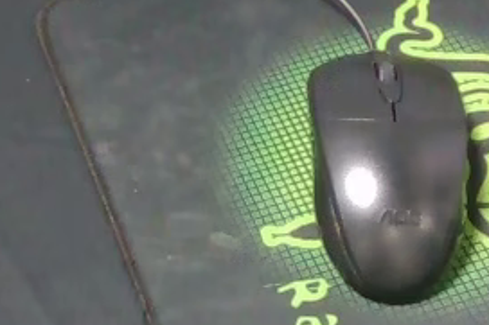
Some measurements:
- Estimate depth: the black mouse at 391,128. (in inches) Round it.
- 16 in
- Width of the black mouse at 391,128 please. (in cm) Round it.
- 5 cm
